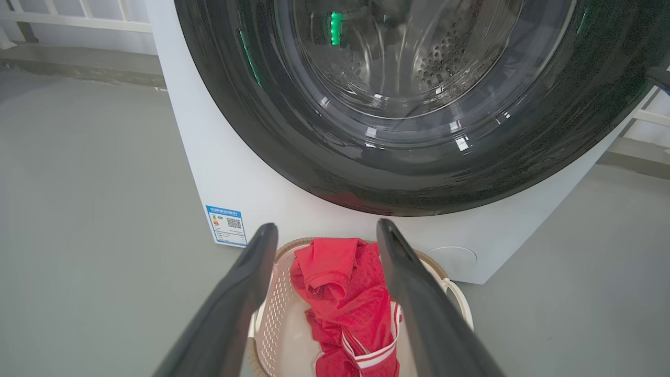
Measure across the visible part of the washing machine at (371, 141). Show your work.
True span ≈ 55.8 cm
Edges: (182, 141), (612, 141)
Apparent span = 612 − 182 = 430 px
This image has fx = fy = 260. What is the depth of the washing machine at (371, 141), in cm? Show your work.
Depth = focal length × true span ÷ apparent span = 260 × 55.8 ÷ 430 = 33.7 cm
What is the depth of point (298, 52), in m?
0.287
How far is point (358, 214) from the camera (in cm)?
41.8
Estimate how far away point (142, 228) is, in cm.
54.3
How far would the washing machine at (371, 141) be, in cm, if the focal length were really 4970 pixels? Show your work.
Depth = focal length × true span ÷ apparent span = 4970 × 55.8 ÷ 430 = 644.9 cm
